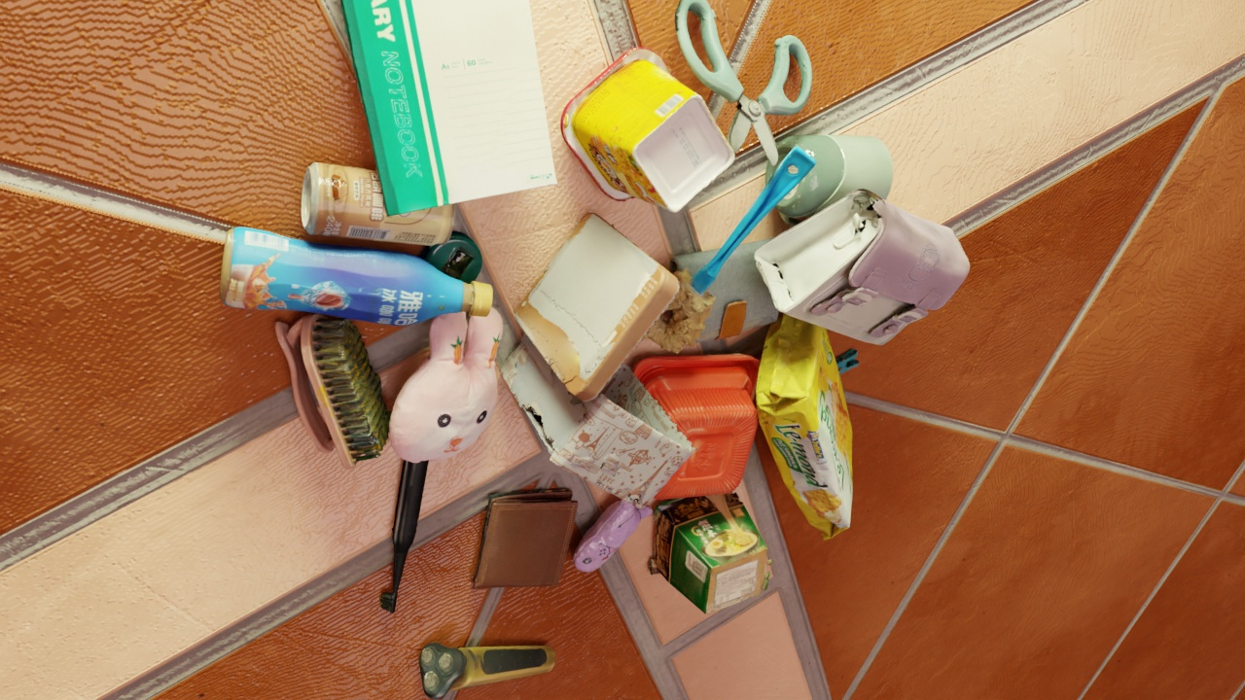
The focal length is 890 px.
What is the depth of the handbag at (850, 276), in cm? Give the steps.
Opposite edges: (787, 316), (942, 225)
Actual size: about 18.8 cm
Size in the image = sqrt((942 - 787)^2 + (316 - 225)^2) = 180 px
Distance from the camera = focal length * actual size / size in the image = 890 * 18.8 / 180 = 93.0 cm
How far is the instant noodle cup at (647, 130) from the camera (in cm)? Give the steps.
Opposite edges: (595, 78), (698, 192)
Actual size: about 13.6 cm
Size in the image = sqrt((698 - 595)^2 + (192 - 78)^2) = 154 px
Distance from the camera = focal length * actual size / size in the image = 890 * 13.6 / 154 = 78.6 cm
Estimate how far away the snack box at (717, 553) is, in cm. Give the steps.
Opposite edges: (648, 560), (771, 561)
Actual size: about 14.8 cm
Size in the image = sqrt((771 - 648)^2 + (561 - 560)^2) = 123 px
Distance from the camera = focal length * actual size / size in the image = 890 * 14.8 / 123 = 107.1 cm
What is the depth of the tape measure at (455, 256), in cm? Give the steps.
Opposite edges: (426, 247), (477, 276)
Actual size: about 5.3 cm
Size in the image = sqrt((477 - 426)^2 + (276 - 247)^2) = 59 px
Distance from the camera = focal length * actual size / size in the image = 890 * 5.3 / 59 = 79.9 cm
